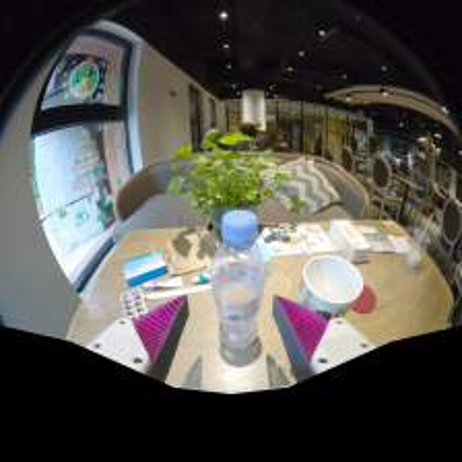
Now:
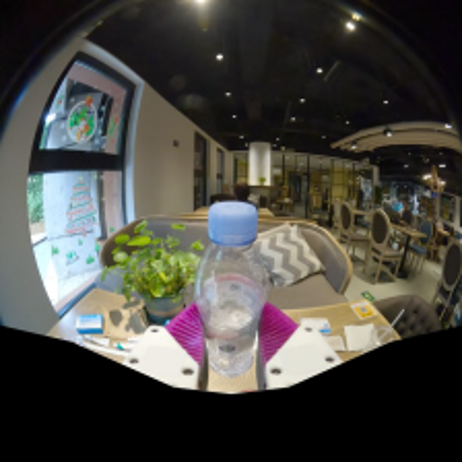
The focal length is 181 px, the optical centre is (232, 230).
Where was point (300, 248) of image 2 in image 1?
[319, 180]
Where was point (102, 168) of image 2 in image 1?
[105, 119]
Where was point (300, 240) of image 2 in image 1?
[318, 172]
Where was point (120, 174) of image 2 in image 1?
[123, 124]
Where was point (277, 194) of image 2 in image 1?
[270, 140]
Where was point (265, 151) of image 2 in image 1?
[258, 99]
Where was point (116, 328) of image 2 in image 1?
[187, 260]
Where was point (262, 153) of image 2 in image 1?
[256, 101]
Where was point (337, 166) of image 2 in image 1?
[330, 115]
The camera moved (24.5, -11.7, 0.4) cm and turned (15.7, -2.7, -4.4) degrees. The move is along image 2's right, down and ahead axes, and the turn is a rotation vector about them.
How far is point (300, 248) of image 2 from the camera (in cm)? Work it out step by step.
Match in image 1: (319, 180)
Lens distortion: too large to triangulate
Estimated depth ≈ 121.5 cm
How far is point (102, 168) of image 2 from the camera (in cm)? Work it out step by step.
Match in image 1: (105, 119)
Lens distortion: too large to triangulate
Estimated depth ≈ 121.6 cm
